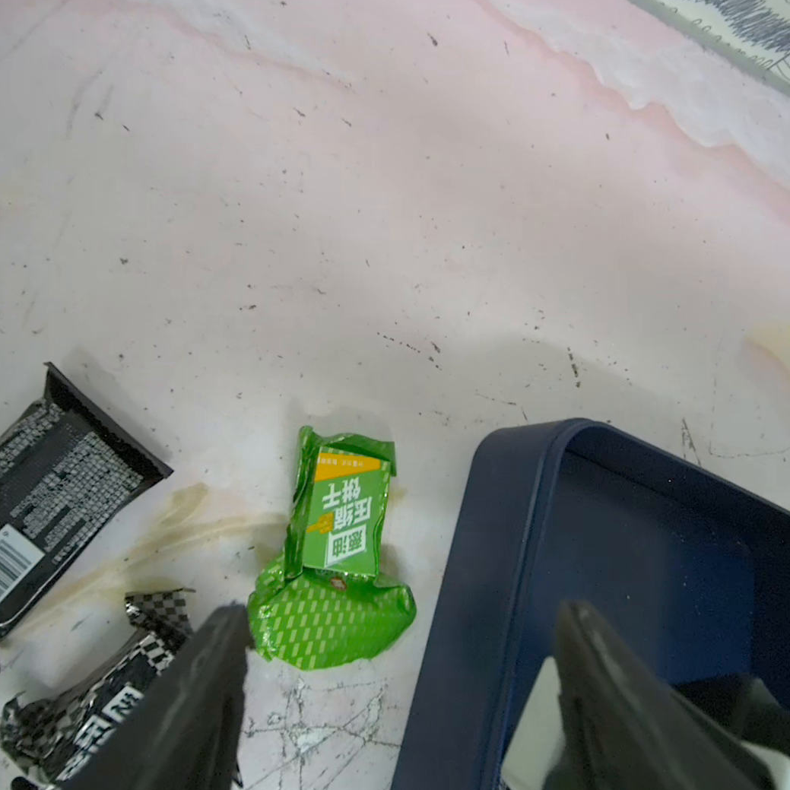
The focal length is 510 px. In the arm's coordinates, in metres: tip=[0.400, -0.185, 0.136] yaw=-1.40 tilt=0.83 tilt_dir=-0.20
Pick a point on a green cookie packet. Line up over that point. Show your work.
Green cookie packet: pixel (329, 610)
Spot straight below the gripper: (299, 572)
Error right in the picture ≈ 0.010 m
Error up in the picture ≈ -0.012 m
Picture right, in the arm's axes = (cos(yaw), sin(yaw)) = (cos(-1.40), sin(-1.40)) = (0.170, -0.985)
Picture up, in the arm's axes = (-sin(yaw), cos(yaw)) = (0.985, 0.170)
Move = error right * picture right + error up * picture up = 0.010 * (0.170, -0.985) + (-0.012) * (0.985, 0.170) = (-0.010, -0.012) m
Goal = tip + move = (0.400, -0.185) + (-0.010, -0.012) = (0.390, -0.197) m
Length of the move = sqrt((-0.010)^2 + (-0.012)^2) = 0.016 m
Lined up before moving (within 0.02 m)? 0.016 < 0.02, so yes
